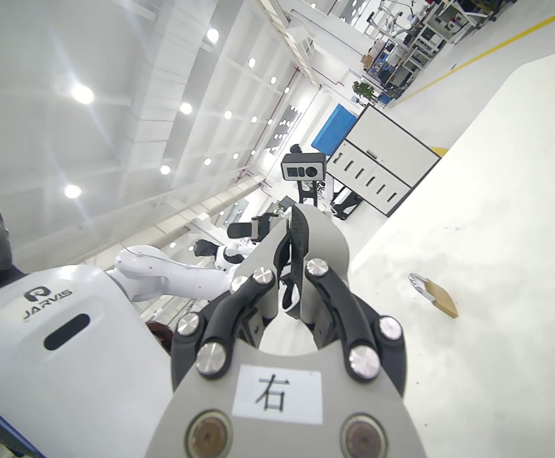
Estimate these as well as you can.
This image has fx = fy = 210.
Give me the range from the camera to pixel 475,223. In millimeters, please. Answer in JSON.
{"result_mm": 293}
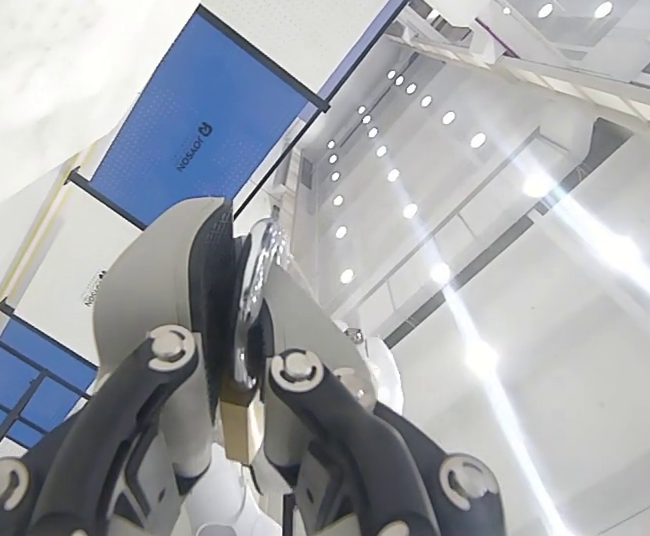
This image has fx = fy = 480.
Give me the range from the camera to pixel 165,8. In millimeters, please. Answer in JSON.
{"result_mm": 441}
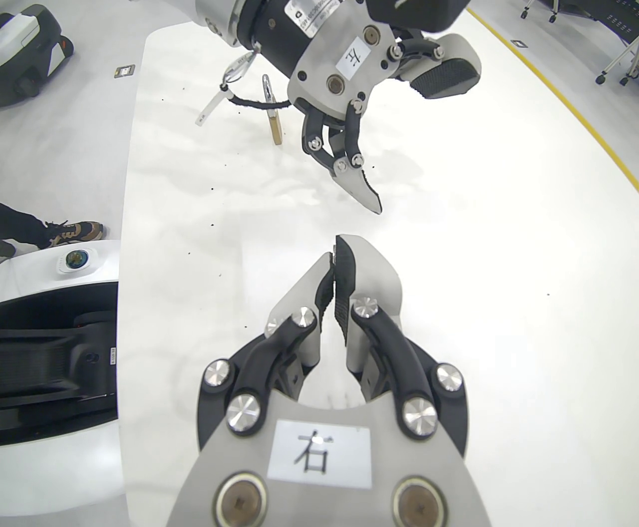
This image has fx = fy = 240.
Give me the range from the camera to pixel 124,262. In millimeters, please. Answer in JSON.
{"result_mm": 218}
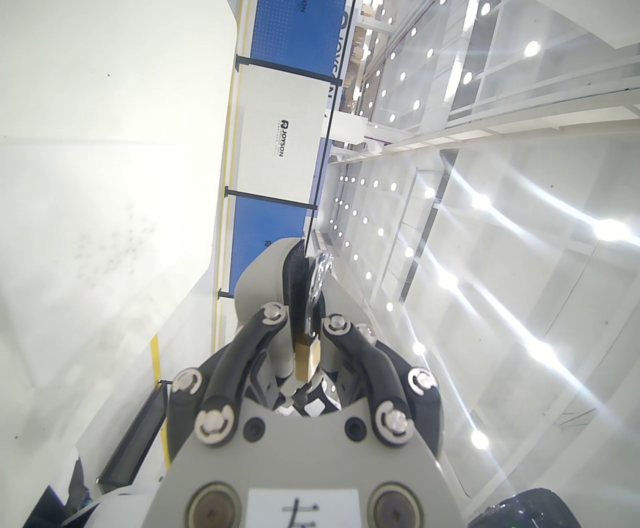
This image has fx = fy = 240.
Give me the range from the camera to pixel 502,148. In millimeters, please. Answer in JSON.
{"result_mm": 6356}
